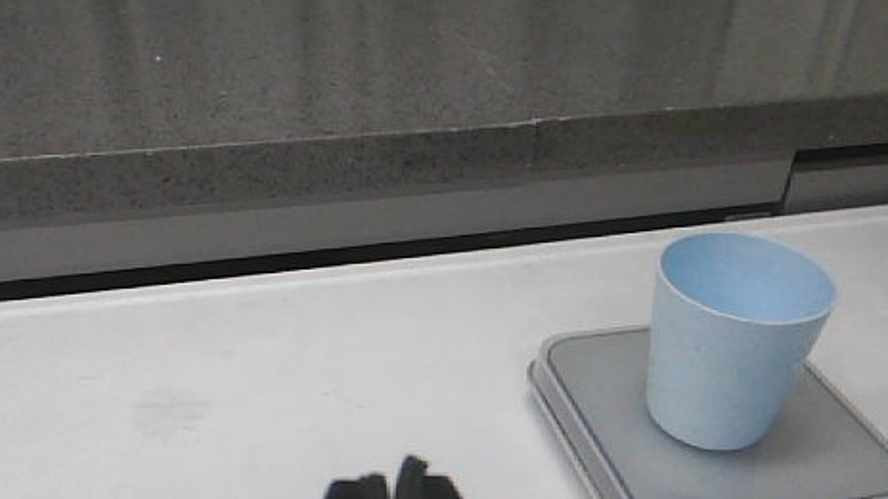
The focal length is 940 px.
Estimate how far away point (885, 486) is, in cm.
42.8
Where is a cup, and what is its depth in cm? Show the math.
Pixel: (741, 299)
Opposite edges: (670, 434), (767, 239)
Size in pixels = sqrt((767 - 670)**2 + (434 - 239)**2) = 218 px
Real size ~ 10.2 cm
Distance from the camera = focal length * real size / size in pixels = 940 * 10.2 / 218 = 44.0 cm
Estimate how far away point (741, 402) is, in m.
0.417
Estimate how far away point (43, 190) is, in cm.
55.7
